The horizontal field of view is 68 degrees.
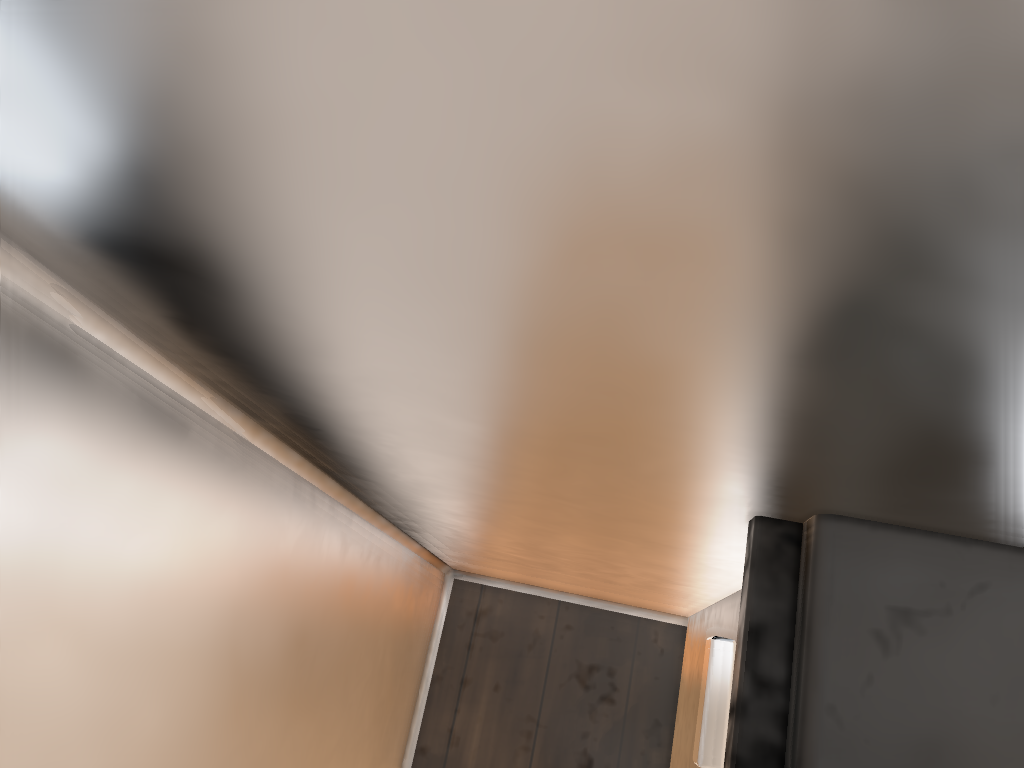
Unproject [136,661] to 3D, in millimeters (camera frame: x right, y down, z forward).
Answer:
(-236, 174, 475)

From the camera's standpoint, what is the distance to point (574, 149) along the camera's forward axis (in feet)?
0.616

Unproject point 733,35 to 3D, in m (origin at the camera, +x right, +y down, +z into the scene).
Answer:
(0.043, -0.067, 0.146)

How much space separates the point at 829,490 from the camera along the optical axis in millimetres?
418

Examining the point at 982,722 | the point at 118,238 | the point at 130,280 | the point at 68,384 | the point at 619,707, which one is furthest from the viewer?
the point at 619,707

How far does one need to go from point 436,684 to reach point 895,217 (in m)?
1.271

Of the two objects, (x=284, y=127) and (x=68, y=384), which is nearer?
(x=284, y=127)

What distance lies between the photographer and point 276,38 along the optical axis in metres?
0.173

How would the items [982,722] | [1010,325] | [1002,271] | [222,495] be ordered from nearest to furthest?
[1002,271] < [1010,325] < [982,722] < [222,495]

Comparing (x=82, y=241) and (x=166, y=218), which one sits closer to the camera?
(x=166, y=218)

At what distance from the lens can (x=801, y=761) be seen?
16.65 inches

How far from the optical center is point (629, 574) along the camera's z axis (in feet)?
3.046

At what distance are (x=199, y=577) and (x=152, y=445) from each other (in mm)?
126

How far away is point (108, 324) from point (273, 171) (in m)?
0.219

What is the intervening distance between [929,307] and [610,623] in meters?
1.178

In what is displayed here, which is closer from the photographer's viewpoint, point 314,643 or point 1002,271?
point 1002,271

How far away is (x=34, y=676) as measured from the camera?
389 millimetres

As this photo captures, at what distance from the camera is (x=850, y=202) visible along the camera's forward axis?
0.607 ft

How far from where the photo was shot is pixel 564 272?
0.248 metres

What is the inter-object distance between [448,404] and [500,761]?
104.1 centimetres

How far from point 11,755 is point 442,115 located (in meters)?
0.398

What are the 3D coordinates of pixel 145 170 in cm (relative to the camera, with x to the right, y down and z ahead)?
(-11.7, -6.8, 24.2)

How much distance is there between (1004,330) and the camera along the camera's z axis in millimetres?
225
